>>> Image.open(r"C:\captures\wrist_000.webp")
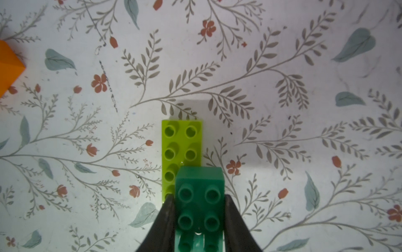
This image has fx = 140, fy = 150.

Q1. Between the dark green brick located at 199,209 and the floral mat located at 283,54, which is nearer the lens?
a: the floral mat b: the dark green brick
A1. b

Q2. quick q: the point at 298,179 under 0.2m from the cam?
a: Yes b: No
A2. a

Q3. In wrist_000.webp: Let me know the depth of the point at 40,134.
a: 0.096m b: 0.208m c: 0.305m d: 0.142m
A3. d

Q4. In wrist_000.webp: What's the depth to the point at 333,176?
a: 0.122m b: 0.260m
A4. a

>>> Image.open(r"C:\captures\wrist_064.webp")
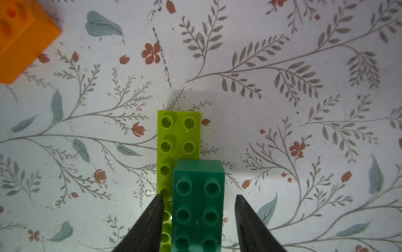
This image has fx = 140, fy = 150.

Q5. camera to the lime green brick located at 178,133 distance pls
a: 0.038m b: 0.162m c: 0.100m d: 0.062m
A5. c

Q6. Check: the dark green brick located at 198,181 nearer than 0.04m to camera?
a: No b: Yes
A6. a

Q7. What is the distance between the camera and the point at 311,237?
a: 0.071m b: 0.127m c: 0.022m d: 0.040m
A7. b

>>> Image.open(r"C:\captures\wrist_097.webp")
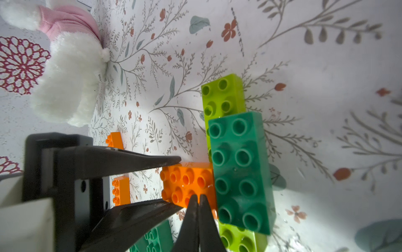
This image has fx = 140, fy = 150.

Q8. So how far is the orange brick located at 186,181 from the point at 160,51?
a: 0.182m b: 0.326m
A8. a

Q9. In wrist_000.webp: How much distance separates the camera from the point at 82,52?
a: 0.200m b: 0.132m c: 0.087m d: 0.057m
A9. b

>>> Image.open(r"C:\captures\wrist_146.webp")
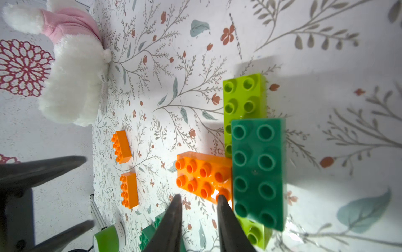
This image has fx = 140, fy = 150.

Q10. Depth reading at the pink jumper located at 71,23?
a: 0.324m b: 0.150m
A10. a

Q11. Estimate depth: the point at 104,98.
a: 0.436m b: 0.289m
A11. a

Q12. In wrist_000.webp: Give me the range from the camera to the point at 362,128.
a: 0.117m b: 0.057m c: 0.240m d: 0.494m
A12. a

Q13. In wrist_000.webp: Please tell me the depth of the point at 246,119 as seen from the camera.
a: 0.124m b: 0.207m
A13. a

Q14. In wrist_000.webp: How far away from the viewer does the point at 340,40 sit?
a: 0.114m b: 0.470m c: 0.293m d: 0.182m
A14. a

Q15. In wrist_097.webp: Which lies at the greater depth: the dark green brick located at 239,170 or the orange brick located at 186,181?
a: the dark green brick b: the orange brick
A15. b

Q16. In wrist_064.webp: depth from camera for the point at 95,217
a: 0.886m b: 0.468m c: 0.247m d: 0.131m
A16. d

